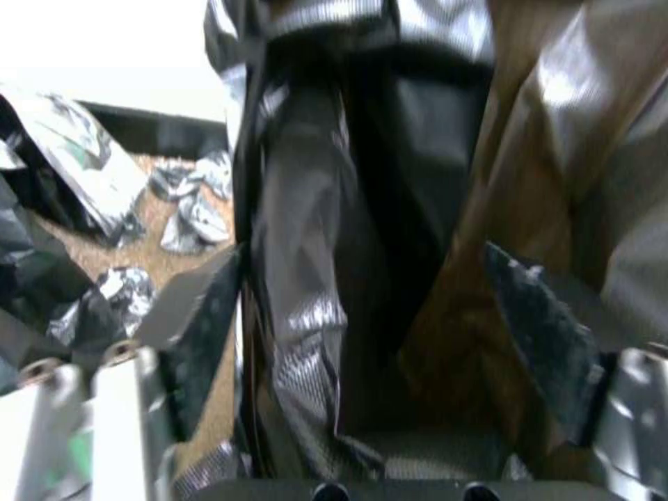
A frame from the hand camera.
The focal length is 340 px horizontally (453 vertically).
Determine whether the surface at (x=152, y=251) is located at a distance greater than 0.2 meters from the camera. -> Yes.
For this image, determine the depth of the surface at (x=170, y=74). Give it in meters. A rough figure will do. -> 0.38 meters.
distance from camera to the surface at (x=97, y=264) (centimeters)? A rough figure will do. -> 33 centimeters.
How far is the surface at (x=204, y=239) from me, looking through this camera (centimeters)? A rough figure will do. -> 39 centimeters.
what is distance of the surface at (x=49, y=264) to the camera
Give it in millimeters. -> 263 millimeters.
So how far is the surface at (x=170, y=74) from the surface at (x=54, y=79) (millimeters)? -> 118 millimeters.
